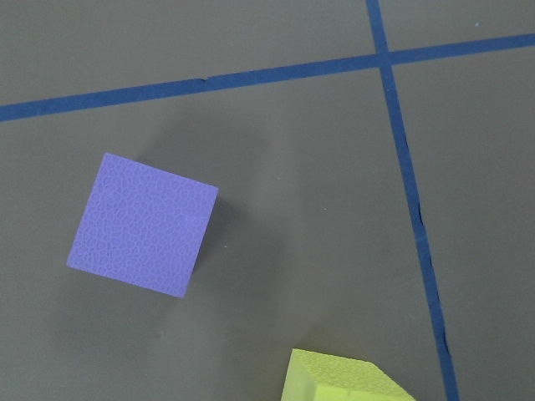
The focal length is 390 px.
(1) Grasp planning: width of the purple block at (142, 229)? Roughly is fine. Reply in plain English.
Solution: The purple block at (142, 229): about 59 millimeters.
